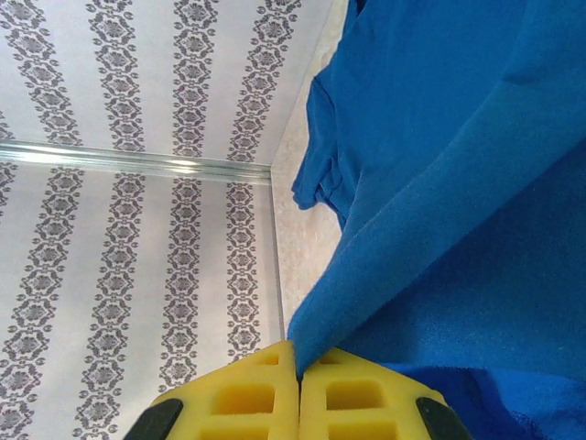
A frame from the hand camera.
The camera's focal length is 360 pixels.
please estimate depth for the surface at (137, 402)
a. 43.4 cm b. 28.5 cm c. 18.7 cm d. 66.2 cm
d. 66.2 cm

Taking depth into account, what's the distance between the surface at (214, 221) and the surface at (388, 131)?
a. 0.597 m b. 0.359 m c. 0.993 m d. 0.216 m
a. 0.597 m

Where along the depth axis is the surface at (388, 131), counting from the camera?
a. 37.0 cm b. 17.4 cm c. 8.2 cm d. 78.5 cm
a. 37.0 cm

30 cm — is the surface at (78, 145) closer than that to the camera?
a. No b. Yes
a. No

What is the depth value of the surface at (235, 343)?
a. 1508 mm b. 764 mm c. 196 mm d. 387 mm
b. 764 mm

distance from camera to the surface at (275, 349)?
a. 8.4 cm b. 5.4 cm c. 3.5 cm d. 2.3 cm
a. 8.4 cm

